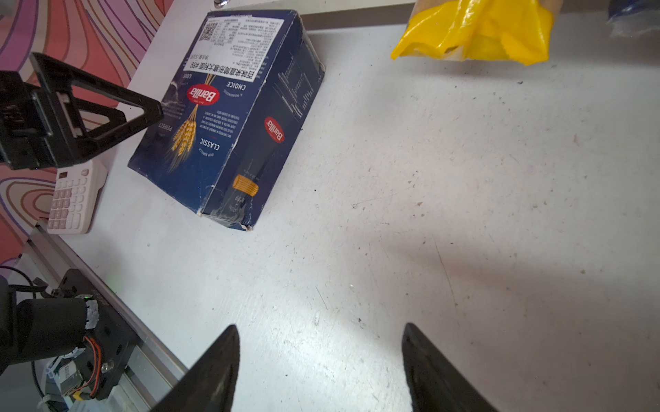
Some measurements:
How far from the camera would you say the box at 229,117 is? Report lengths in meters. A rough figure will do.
Roughly 0.21 meters.
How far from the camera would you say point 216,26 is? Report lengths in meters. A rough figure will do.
Roughly 0.26 meters.
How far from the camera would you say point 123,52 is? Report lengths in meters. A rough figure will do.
Roughly 0.50 meters.
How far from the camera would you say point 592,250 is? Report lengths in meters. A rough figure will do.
Roughly 0.15 meters.
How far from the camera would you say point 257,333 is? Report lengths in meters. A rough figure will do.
Roughly 0.22 meters.
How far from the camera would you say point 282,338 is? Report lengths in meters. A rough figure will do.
Roughly 0.21 meters.
